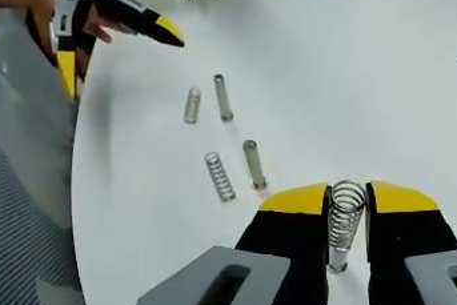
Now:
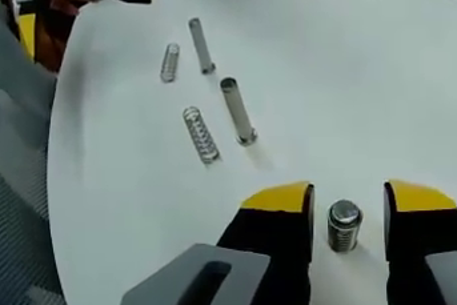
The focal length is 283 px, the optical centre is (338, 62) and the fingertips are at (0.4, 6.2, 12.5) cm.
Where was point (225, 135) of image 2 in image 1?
[241, 179]
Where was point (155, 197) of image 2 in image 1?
[177, 224]
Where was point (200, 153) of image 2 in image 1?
[219, 192]
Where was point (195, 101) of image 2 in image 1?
[215, 147]
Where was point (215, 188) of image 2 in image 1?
[228, 223]
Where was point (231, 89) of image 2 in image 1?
[251, 150]
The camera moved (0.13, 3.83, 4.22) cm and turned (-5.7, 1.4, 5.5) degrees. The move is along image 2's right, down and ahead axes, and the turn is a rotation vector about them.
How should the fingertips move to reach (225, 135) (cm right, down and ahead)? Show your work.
Same point in image 1: (241, 179)
Lens distortion: too large to triangulate
Depth by eye ≈ 20.9 cm
Right of the camera ≈ -9.0 cm
Down from the camera ≈ 5.9 cm
From the fingertips = (right, down, depth) - fingertips = (-9.0, 5.9, 20.9) - (0.4, 6.2, 12.5) = (-9.4, -0.3, 8.4) cm
Is that point where the fingertips would close? no
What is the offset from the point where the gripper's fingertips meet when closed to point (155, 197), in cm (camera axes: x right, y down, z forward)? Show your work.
Same point in image 1: (177, 224)
Lens distortion: too large to triangulate
Depth by eye ≈ 15.6 cm
Right of the camera ≈ -13.3 cm
Down from the camera ≈ 9.9 cm
From the fingertips = (right, down, depth) - fingertips = (-13.3, 9.9, 15.6) - (0.4, 6.2, 12.5) = (-13.7, 3.7, 3.1) cm
Is that point where the fingertips would close? no
